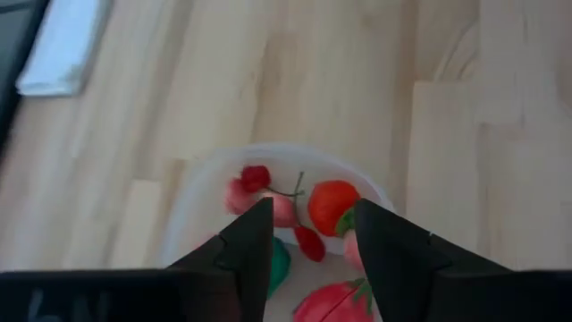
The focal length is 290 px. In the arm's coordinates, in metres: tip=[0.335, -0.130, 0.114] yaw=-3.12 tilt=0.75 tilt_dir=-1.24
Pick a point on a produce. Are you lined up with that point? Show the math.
Produce: pixel (332, 205)
Going straight down, the gripper lands at: (343, 240)
Offset right in the picture ≈ -0.005 m
Offset up in the picture ≈ 0.022 m
Picture right, in the arm's axes = (cos(yaw), sin(yaw)) = (cos(-3.12), sin(-3.12)) = (-1.000, -0.022)
Picture up, in the arm's axes = (-sin(yaw), cos(yaw)) = (0.022, -1.000)
Move = offset right × picture right + offset up × picture up = -0.005 × (-1.000, -0.022) + 0.022 × (0.022, -1.000) = (0.005, -0.022) m
Goal = tip + move = (0.335, -0.130) + (0.005, -0.022) = (0.340, -0.152) m
Distance to move = √(0.005² + (-0.022)²) = 0.023 m
Lined up (within 0.02 m)? 0.023 ≥ 0.02, so no
